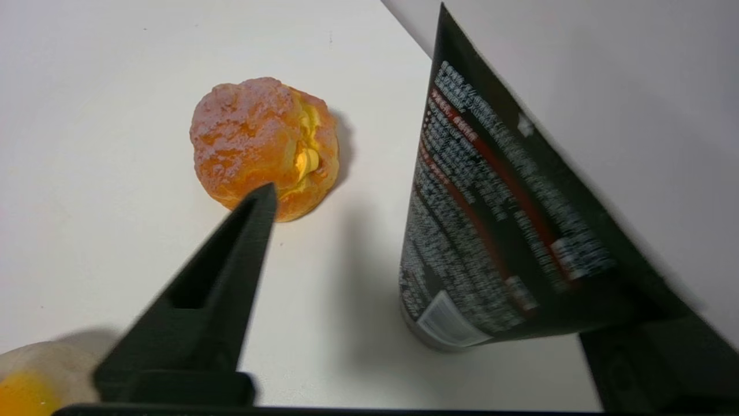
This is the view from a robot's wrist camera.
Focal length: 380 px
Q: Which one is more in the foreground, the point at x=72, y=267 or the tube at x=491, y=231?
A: tube at x=491, y=231
